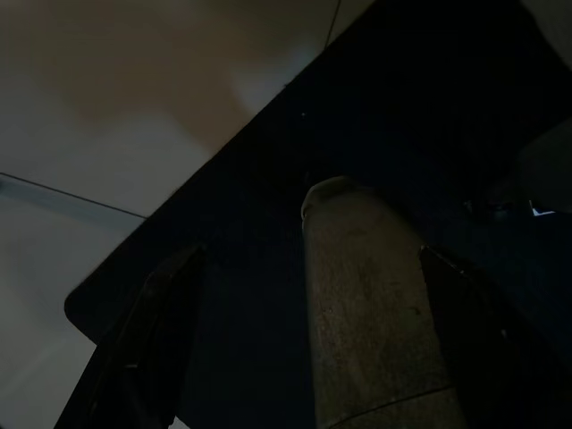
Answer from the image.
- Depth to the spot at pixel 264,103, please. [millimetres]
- 615 millimetres
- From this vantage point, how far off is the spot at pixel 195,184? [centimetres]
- 67.2 centimetres
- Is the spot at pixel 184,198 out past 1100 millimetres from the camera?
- no
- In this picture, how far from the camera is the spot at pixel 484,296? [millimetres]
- 78 millimetres
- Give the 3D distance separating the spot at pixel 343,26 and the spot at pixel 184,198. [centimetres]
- 40.8 centimetres
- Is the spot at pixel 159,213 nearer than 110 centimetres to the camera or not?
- yes
